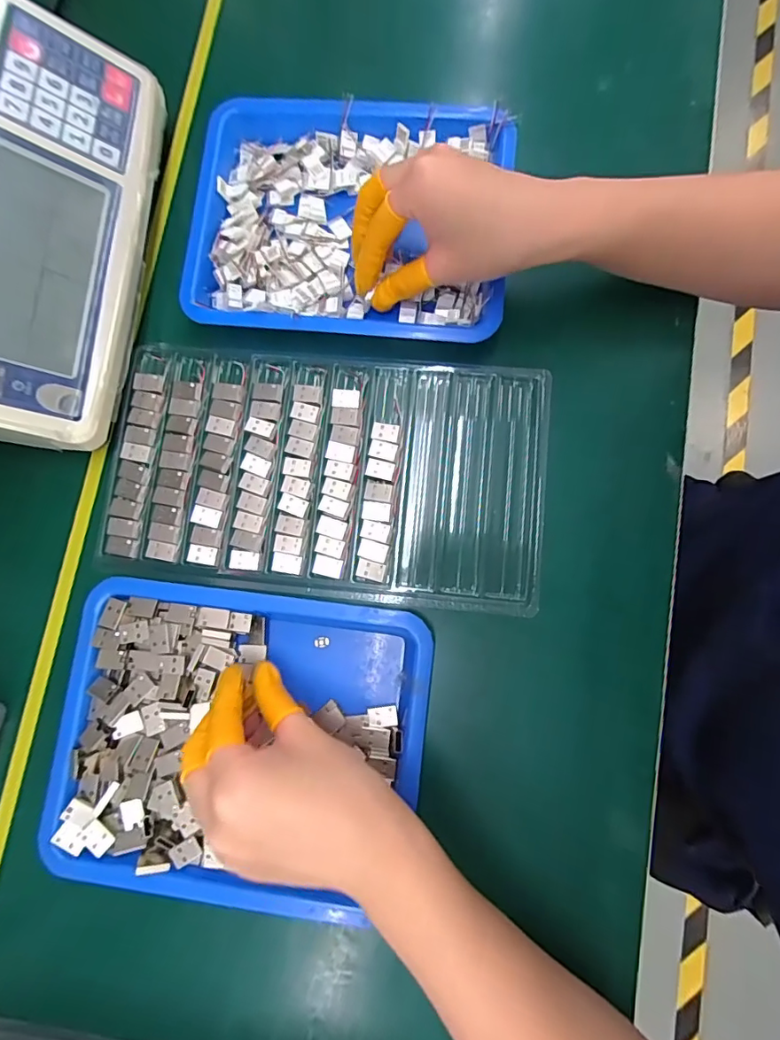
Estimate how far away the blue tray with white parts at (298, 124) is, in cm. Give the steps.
Endpoints: (180, 286), (505, 286)
Physical size ≈ 22.8 cm
Size in the image = 505 - 180 = 325 px
Focal length ≈ 500 px
Distance = focal length × physical size / size in the image = 500 × 22.8 / 325 = 35.1 cm
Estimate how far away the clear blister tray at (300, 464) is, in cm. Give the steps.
Endpoints: (113, 458), (544, 496)
Physical size ≈ 29.0 cm
Size in the image = √((544 - 113)² + (496 - 458)²) = 433 px
Distance = focal length × physical size / size in the image = 500 × 29.0 / 433 = 33.5 cm
